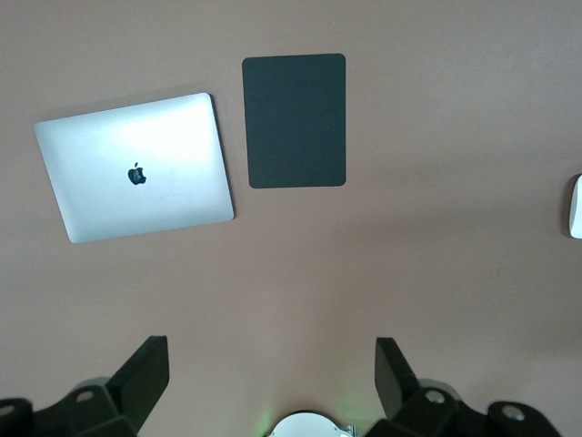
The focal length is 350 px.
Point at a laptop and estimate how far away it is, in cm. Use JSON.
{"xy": [138, 168], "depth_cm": 59.4}
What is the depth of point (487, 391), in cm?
68.7
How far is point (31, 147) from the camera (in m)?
0.598
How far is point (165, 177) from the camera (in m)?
0.596
